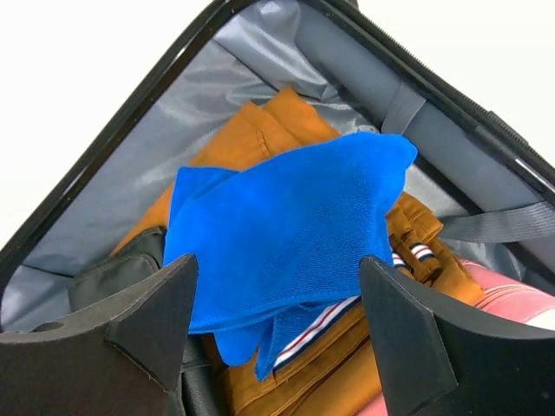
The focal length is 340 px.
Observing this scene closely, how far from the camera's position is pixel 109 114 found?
413 mm

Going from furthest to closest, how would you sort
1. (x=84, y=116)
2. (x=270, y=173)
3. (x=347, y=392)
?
1. (x=84, y=116)
2. (x=270, y=173)
3. (x=347, y=392)

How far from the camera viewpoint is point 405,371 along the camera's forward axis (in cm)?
9.6

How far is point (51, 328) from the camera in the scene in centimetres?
7.1

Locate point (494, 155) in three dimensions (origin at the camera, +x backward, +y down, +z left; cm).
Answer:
(-22.0, -3.7, -13.7)

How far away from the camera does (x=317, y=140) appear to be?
0.293 metres

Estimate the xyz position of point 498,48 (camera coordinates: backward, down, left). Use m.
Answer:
(-0.316, -0.154, -0.201)

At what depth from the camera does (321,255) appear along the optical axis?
0.711ft

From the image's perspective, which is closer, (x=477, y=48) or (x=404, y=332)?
(x=404, y=332)

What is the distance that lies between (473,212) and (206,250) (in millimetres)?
215

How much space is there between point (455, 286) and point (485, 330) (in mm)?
129

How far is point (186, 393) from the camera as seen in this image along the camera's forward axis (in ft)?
0.829

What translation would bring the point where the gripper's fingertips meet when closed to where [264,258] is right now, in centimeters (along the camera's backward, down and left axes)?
(-8.8, 1.1, 1.1)

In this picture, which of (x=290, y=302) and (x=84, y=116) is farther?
(x=84, y=116)

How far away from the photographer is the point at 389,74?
247 millimetres

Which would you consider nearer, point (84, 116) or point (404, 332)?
point (404, 332)

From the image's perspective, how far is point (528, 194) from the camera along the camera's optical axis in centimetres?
21.9

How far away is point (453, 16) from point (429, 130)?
16.5cm

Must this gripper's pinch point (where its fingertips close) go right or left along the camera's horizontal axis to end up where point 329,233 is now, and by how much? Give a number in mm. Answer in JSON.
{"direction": "right", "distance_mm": 32}

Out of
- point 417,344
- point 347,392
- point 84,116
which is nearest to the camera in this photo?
point 417,344

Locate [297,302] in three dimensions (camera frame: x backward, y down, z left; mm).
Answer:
(-211, 56, -9)

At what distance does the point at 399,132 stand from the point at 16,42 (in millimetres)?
523

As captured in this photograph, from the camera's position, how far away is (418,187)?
11.67 inches

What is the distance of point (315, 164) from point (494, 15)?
0.246m

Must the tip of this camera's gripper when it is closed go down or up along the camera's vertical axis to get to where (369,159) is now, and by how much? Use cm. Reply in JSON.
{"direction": "up", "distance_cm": 5.7}

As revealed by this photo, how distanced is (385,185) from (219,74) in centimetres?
18.6

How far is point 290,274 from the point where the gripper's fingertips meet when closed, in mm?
76
